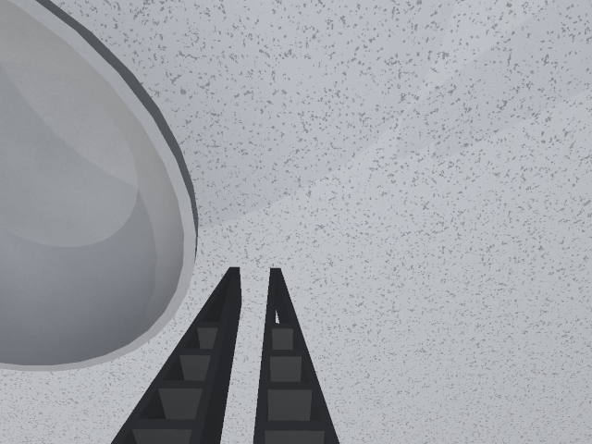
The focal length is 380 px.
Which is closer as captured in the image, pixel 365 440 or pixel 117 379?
pixel 117 379

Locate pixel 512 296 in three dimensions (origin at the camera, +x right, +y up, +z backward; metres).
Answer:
(0.088, -0.030, -0.153)

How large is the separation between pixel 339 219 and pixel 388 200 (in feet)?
0.061

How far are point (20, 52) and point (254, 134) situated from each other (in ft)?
0.218

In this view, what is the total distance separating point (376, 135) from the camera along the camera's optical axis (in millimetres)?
119

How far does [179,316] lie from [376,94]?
0.385ft

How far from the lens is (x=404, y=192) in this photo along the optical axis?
129 mm

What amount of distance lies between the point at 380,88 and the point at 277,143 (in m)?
0.035

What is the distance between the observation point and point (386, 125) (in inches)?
4.62

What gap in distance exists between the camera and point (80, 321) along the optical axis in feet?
0.428

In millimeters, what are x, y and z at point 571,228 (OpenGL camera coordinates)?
(100, -2, -136)

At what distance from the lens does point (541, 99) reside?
113mm

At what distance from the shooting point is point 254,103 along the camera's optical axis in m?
0.114

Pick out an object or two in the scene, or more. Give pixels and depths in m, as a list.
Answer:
- bowl [83,199]: 0.127 m

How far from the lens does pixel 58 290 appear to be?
13.5 centimetres

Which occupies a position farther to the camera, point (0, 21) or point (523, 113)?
point (523, 113)

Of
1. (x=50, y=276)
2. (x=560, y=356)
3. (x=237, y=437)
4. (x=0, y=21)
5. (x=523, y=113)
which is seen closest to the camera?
(x=0, y=21)

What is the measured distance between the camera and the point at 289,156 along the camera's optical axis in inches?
4.83
